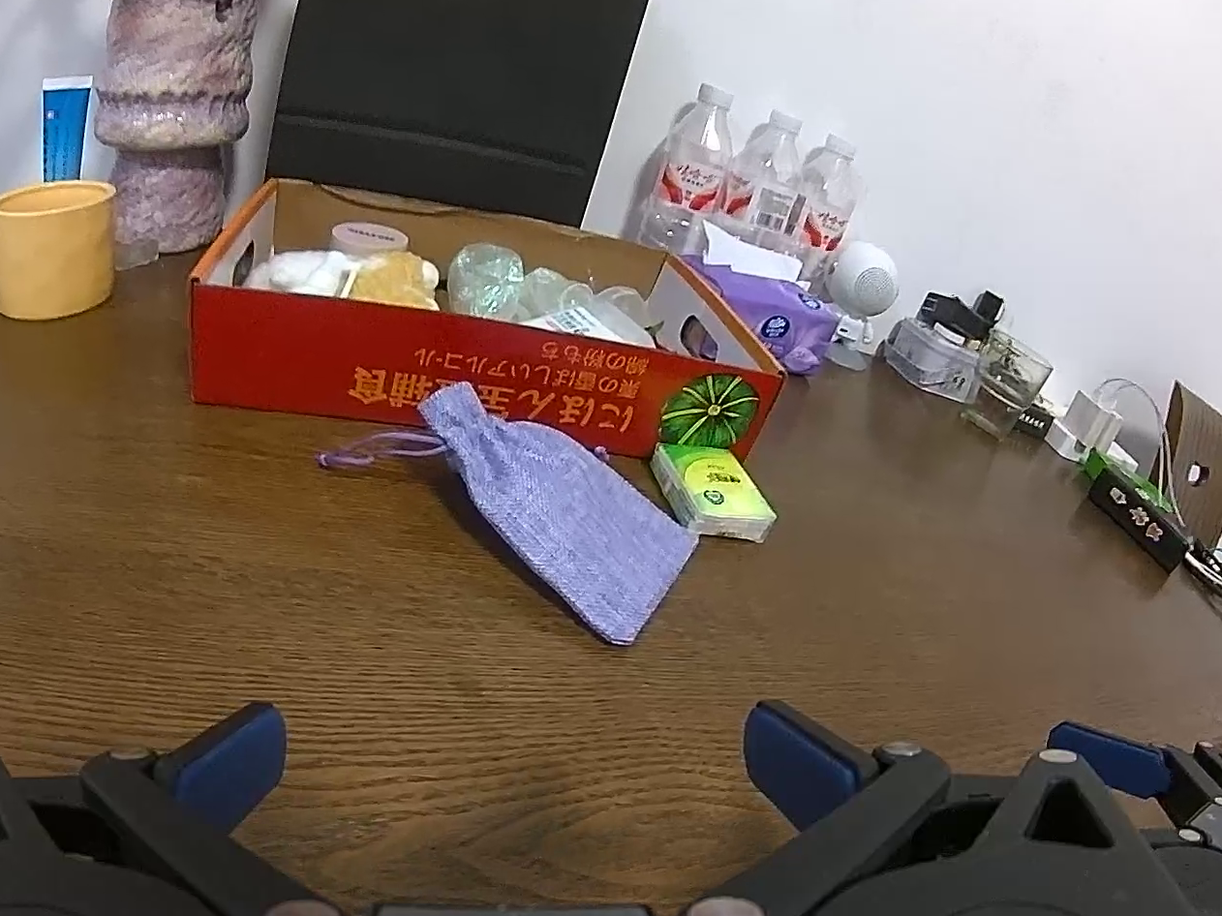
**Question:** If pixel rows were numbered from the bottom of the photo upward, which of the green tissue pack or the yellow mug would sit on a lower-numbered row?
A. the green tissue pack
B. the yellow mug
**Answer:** A

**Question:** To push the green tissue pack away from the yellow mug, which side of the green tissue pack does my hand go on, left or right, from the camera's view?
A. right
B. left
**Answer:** B

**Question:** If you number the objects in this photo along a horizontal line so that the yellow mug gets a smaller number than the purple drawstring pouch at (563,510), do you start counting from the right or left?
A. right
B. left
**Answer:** B

